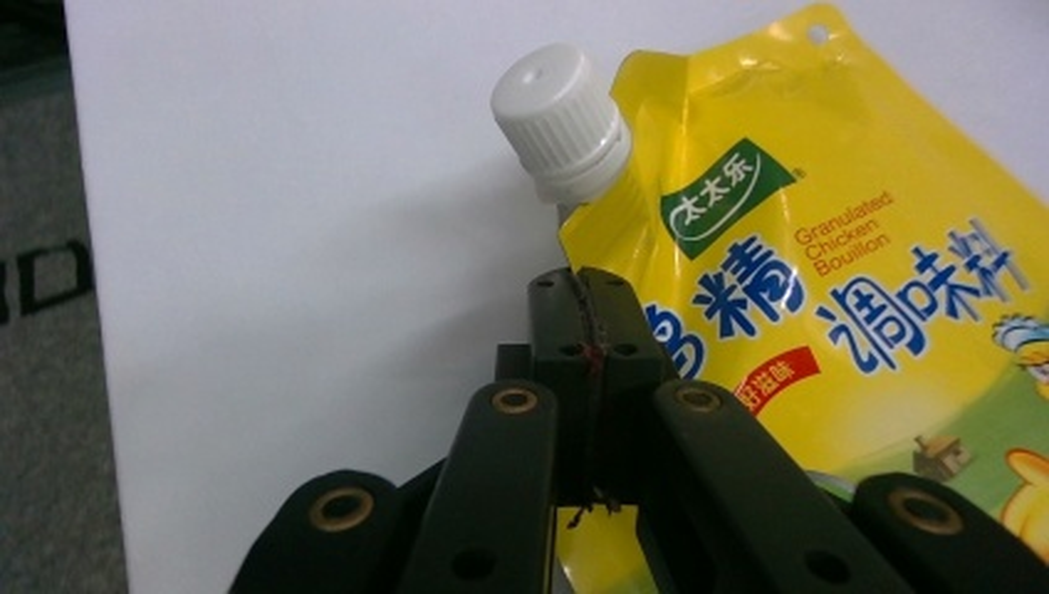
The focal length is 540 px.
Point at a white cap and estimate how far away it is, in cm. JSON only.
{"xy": [555, 110], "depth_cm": 8.0}
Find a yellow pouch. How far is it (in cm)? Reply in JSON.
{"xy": [815, 228], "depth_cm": 10.4}
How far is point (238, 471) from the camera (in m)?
0.120
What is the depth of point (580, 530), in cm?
9.0
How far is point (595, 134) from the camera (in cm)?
8.5
